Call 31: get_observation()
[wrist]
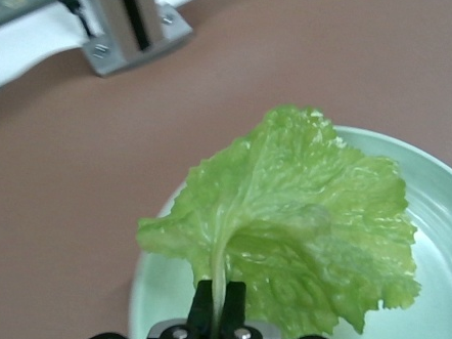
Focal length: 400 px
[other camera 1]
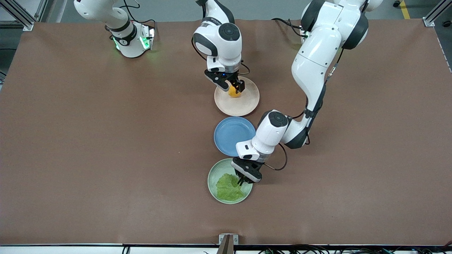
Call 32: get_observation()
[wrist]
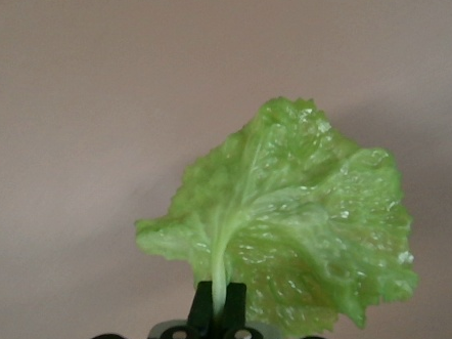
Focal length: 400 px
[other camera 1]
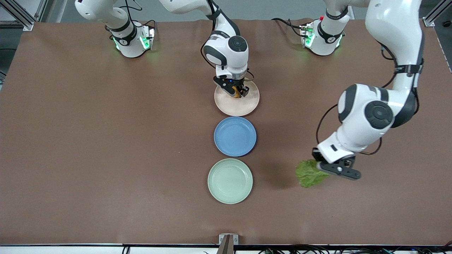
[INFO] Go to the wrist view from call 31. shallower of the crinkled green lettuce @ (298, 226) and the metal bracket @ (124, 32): crinkled green lettuce
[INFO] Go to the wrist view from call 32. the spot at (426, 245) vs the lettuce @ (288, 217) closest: lettuce @ (288, 217)
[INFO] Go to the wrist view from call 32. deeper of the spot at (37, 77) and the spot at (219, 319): spot at (37, 77)
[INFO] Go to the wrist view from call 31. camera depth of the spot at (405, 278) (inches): 5.9
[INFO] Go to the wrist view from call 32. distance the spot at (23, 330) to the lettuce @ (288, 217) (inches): 12.3
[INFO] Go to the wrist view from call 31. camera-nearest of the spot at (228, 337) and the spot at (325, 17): spot at (228, 337)
